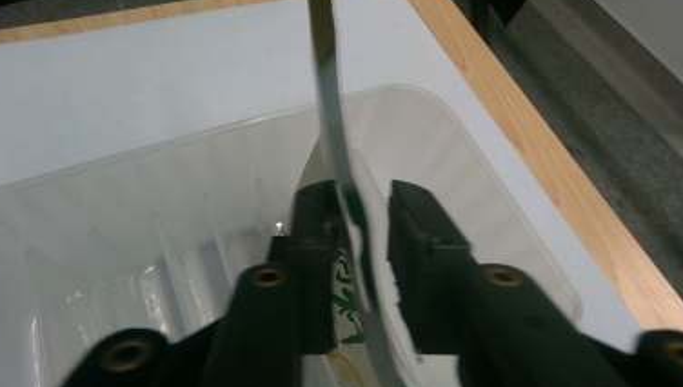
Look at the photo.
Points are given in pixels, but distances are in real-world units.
Euclidean pixel (80,191)–pixel (391,99)	0.142 metres
additional distance pixel (633,111) beyond pixel (391,99)	1.077 metres
pixel (135,189) distance from pixel (633,111)	1.517 metres
pixel (44,266) camera distance	0.176 metres
pixel (556,204) camera distance	0.309 metres
estimated 3D distance, pixel (556,204) to pixel (44,266)	0.331 metres
pixel (135,189) z distance from camera	0.165 metres
depth of pixel (91,137)	0.257 metres
